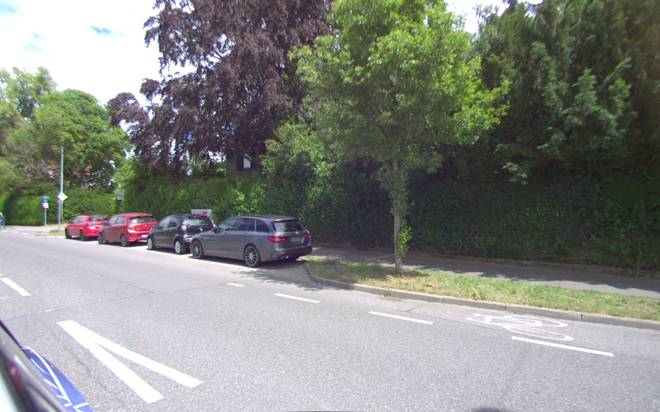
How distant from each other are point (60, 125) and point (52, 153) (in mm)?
4031

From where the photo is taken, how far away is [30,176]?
40.0 metres

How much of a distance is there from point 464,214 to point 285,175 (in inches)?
315

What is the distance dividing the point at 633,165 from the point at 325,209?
9051 millimetres

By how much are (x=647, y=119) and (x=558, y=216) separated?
8.58ft

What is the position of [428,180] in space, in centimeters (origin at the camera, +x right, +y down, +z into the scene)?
(331, -76, 1094)

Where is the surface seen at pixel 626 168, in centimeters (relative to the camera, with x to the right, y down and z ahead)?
(690, -80, 784)

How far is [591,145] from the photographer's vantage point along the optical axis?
7064 mm

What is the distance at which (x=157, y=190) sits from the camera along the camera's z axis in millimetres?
22699

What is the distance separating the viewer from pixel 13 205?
130 feet

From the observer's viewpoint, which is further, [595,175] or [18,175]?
[18,175]

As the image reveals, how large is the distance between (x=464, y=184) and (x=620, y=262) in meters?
3.97

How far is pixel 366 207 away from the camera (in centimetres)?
1227

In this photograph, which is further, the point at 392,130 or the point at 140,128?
the point at 140,128

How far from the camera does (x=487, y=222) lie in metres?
9.57

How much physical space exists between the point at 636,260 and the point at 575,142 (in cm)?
289

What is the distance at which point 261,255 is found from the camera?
9.34 m

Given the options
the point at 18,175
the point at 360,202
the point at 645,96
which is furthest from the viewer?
the point at 18,175

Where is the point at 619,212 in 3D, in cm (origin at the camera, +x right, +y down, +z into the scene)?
(662, 17, 769)

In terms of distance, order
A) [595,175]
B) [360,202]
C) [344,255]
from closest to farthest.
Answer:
[595,175] → [344,255] → [360,202]

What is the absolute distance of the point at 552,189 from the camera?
28.1 ft

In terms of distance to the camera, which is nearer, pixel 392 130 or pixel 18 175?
pixel 392 130

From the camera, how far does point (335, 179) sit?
13.5m
